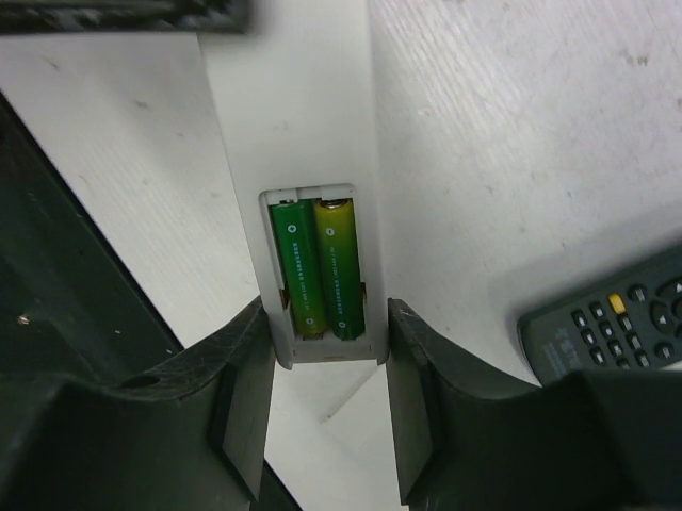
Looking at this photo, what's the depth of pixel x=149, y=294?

24 cm

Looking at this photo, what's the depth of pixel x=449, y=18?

18 cm

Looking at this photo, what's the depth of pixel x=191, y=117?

21 cm

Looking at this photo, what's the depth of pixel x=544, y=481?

5 cm

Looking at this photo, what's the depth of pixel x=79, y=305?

25 cm

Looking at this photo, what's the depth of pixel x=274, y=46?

8 cm

